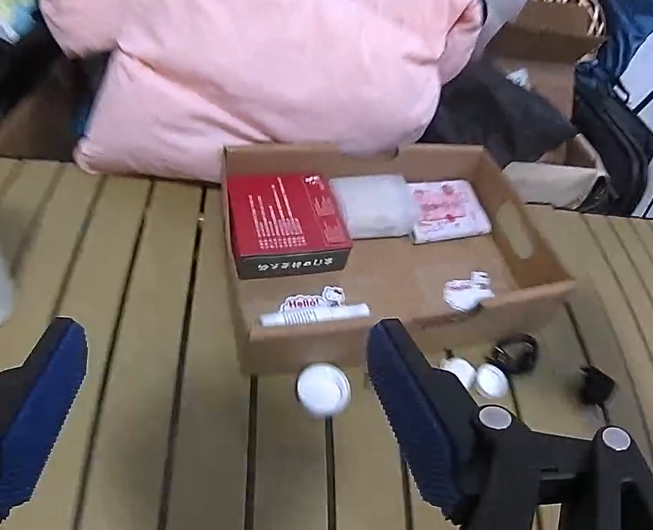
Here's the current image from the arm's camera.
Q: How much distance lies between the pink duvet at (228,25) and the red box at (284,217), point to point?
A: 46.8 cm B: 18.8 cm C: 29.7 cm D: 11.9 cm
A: B
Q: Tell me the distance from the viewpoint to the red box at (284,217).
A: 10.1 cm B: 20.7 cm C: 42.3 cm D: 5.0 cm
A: C
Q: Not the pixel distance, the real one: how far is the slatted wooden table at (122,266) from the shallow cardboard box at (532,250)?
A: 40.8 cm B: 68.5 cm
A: A
